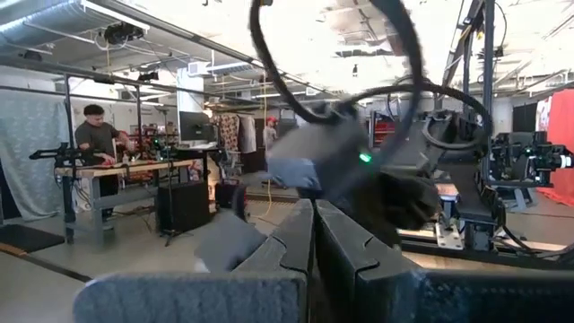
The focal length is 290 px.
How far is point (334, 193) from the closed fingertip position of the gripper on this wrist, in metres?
0.068

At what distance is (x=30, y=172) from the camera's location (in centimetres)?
374.9

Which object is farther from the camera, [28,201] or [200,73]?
[200,73]

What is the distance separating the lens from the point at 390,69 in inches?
205.90

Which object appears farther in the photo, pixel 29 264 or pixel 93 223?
pixel 93 223

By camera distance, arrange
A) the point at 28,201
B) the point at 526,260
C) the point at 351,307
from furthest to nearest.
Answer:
1. the point at 28,201
2. the point at 526,260
3. the point at 351,307

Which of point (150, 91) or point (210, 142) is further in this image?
point (150, 91)

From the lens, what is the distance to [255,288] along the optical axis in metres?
0.035

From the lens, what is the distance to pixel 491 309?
36 millimetres

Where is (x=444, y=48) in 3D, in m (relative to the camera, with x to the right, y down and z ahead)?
(2.487, -1.852, 4.606)

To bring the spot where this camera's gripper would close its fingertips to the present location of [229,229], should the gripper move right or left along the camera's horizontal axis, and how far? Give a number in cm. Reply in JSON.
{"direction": "left", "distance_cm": 4.4}

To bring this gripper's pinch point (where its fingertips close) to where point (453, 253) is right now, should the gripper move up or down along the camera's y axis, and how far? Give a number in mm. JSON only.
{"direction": "down", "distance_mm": 182}

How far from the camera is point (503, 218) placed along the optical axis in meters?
0.614

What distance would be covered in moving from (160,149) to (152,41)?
2.098 meters

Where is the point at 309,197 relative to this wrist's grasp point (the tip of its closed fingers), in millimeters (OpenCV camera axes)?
(3, 2, 74)

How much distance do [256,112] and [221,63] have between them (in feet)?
3.733

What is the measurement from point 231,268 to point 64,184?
4.226 metres

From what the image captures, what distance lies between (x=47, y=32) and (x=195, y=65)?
7.205 ft

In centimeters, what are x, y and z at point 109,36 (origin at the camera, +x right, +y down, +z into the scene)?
(-274.9, -195.8, 441.7)

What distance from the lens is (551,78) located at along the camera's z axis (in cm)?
431.4

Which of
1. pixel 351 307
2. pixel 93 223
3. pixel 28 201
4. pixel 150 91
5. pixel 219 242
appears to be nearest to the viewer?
pixel 351 307

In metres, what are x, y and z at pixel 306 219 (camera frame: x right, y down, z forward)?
(0.005, 0.016, 0.085)

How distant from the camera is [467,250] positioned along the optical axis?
640 millimetres

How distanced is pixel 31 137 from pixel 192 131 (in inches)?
79.32

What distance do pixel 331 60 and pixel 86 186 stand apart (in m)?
4.241

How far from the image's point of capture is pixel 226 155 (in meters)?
5.093

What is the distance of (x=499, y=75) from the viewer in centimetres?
463.9
